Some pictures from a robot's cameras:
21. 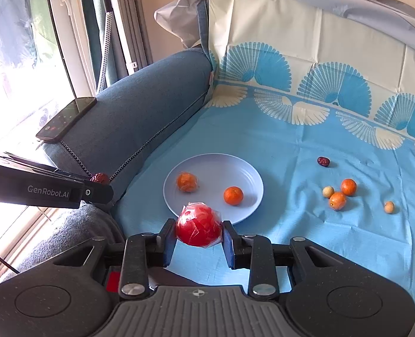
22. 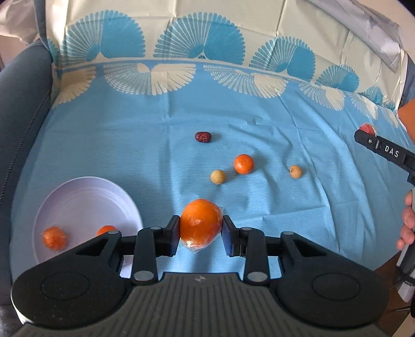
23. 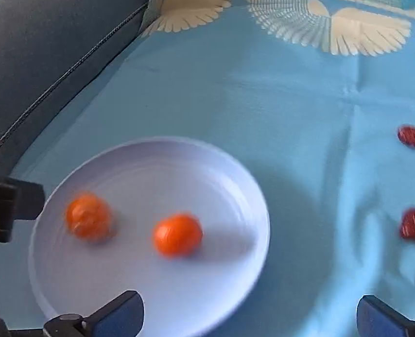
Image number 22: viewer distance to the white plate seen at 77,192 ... 10.8 inches
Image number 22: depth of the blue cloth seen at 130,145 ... 14.0 inches
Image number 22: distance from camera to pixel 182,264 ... 10.0 inches
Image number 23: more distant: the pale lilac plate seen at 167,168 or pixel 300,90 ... pixel 300,90
